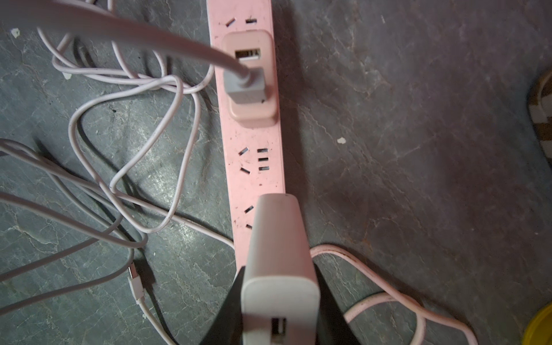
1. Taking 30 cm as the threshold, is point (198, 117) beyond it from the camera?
no
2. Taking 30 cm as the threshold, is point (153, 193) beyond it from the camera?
no
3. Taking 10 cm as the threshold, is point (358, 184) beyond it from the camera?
yes
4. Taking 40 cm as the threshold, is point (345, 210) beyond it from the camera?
no
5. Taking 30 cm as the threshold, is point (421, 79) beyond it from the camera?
no
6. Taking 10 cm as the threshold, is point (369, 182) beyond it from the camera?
yes
